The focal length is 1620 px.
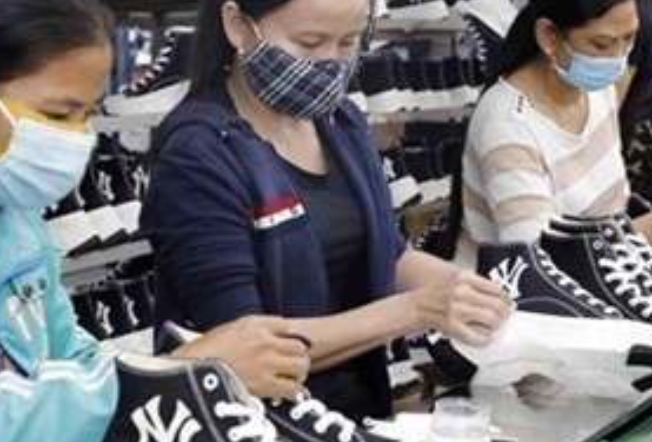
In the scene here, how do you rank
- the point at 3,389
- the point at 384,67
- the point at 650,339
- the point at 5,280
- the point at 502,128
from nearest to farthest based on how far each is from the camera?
the point at 3,389, the point at 5,280, the point at 650,339, the point at 502,128, the point at 384,67

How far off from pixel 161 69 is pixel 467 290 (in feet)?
10.4

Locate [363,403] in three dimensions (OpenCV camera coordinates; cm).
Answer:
(6, 29, 259)

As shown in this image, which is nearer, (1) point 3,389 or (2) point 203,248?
(1) point 3,389

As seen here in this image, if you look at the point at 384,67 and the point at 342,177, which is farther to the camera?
the point at 384,67

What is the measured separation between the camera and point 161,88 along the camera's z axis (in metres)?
4.93

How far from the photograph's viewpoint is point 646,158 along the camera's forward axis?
4.04m

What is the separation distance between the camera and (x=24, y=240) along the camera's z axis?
1.90 m

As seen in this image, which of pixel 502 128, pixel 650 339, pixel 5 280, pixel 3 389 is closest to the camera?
pixel 3 389

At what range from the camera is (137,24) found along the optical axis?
638 cm

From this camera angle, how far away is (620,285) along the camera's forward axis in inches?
98.0

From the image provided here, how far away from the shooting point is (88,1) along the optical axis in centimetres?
178

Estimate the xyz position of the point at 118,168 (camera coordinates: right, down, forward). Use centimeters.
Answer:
(-62, -16, 485)

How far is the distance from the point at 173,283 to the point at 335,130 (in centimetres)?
39

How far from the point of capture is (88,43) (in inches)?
69.7

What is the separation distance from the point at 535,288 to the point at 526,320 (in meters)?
0.07

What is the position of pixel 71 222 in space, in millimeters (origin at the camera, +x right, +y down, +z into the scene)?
(-708, 4, 4522)

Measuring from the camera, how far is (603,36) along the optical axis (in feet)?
10.5

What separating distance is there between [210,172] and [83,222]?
89.6 inches

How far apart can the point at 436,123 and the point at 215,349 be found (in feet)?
17.9

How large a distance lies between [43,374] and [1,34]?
379 millimetres

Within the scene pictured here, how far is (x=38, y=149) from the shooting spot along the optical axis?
177 centimetres

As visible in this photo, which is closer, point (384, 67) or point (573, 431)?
point (573, 431)
